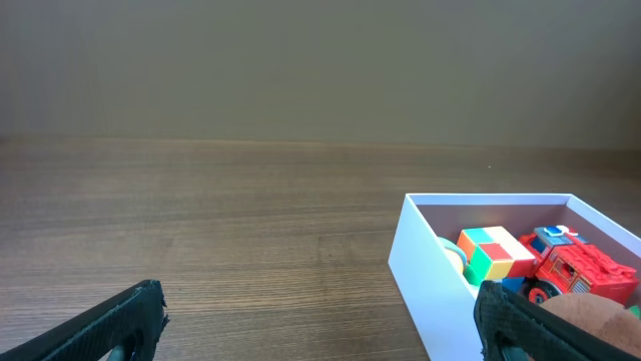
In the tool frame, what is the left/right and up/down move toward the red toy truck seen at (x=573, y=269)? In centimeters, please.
right 22.7cm / down 12.6cm
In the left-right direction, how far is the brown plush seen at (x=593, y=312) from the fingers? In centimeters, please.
right 18.6cm
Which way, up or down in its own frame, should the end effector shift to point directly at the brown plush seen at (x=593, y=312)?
down
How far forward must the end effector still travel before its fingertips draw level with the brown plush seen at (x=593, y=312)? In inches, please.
3.5in
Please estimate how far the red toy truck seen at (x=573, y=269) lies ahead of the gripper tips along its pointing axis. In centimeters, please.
15.5cm
